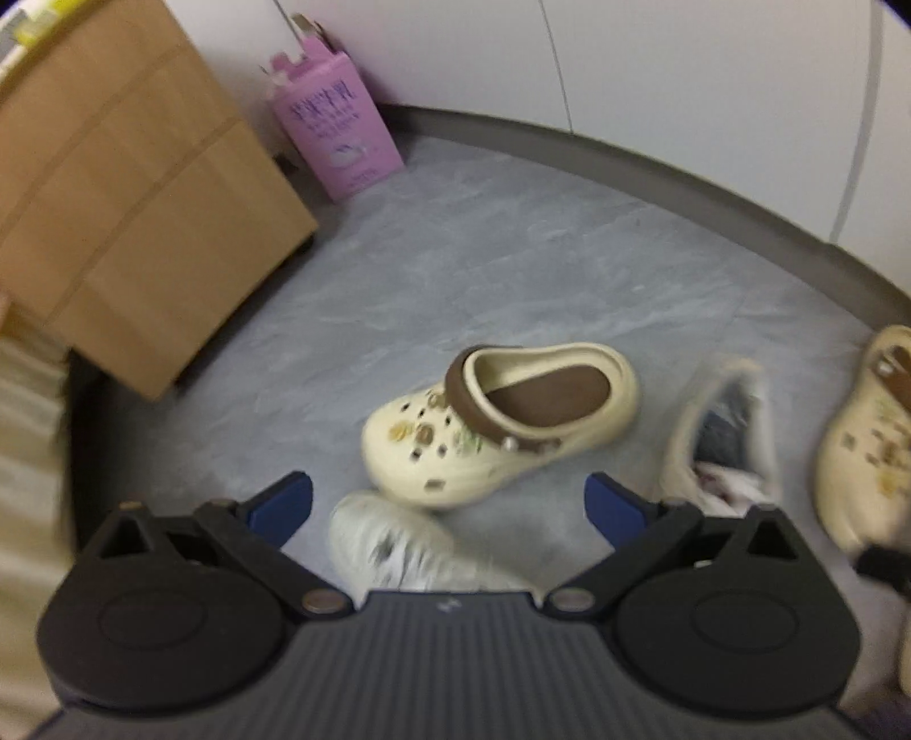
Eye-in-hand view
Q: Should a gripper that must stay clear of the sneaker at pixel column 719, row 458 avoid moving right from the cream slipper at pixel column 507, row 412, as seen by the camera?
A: Yes.
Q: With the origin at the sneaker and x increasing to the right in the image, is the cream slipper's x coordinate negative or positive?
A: Negative.
